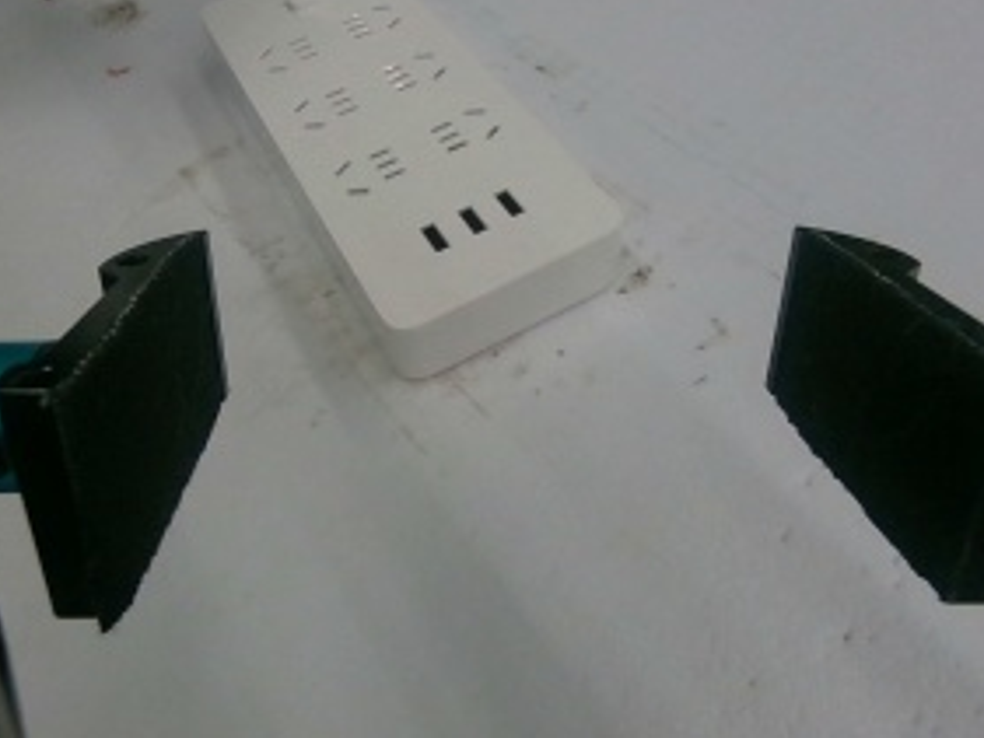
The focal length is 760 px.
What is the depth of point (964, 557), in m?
0.079
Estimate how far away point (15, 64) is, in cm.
39.1
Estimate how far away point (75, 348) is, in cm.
8.0
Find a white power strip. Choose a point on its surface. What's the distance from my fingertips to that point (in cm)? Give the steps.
Where the fingertips would meet: pixel (496, 362), depth ≈ 11.2 cm
White power strip: pixel (467, 218), depth ≈ 25.0 cm
Ahead = object depth - fingertip depth = 25.0 - 11.2 = 13.8 cm
Right of the fingertips ≈ 0.1 cm
Down from the fingertips ≈ -3.9 cm
Total distance = √(ahead² + right² + down²) = √(13.8² + 0.1² + (-3.9)²) = 14.3 cm
